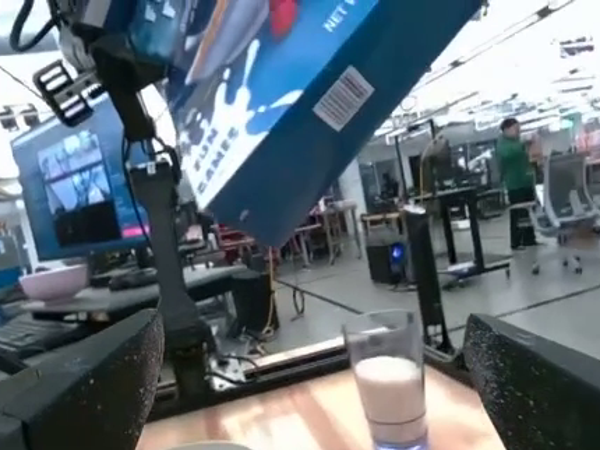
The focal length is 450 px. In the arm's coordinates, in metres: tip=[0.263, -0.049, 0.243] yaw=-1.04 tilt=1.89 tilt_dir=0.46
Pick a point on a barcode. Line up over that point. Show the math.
Barcode: at (345, 98)
Going straight down, the gripper lands: below the picture
Error right in the picture ~ 0.044 m
Error up in the picture ~ 0.126 m
Picture right, in the arm's axes = (cos(yaw), sin(yaw)) = (cos(-1.04), sin(-1.04)) = (0.506, -0.862)
Picture up, in the arm's axes = (-sin(yaw), cos(yaw)) = (0.862, 0.506)
Move = error right * picture right + error up * picture up = 0.044 * (0.506, -0.862) + 0.126 * (0.862, 0.506) = (0.131, 0.026) m
Target = tip + move = (0.263, -0.049) + (0.131, 0.026) = (0.394, -0.023) m
Length of the move = sqrt(0.131**2 + 0.026**2) = 0.134 m
Lined up before the move (within 0.02 m)? 0.134 >= 0.02, so no
